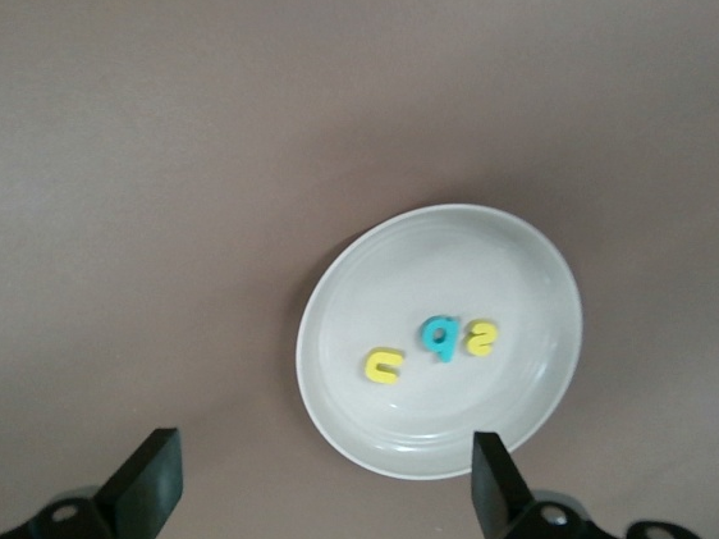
Could you tell me how far apart the spot at [120, 442] and the spot at [126, 287] really are? [cm] No need to be exact. 11 cm
So how far away from us is the beige plate at pixel [335, 311] in this picture? [cm] No need to be exact. 33 cm
Give me the depth of the spot at [120, 442]. [cm] No need to be exact. 34 cm
